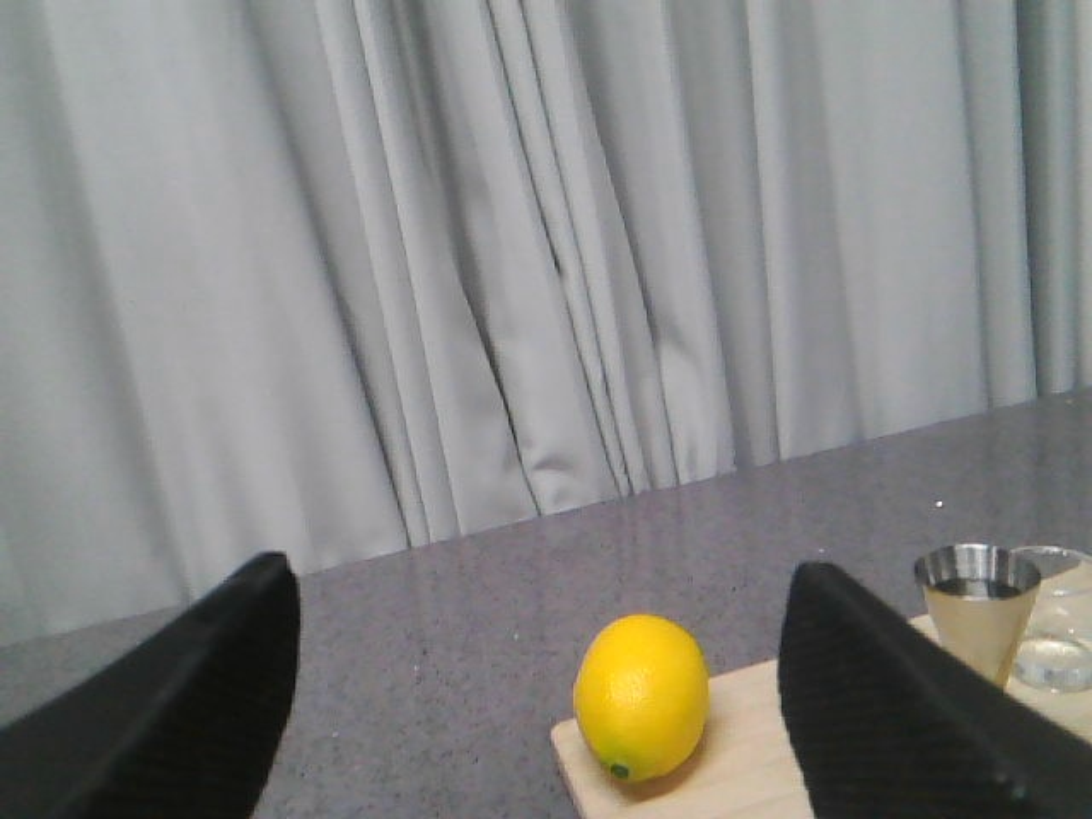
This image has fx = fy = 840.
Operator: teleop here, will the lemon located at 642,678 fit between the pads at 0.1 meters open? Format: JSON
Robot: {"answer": true}
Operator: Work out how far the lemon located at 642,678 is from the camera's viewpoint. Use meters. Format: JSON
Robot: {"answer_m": 0.402}
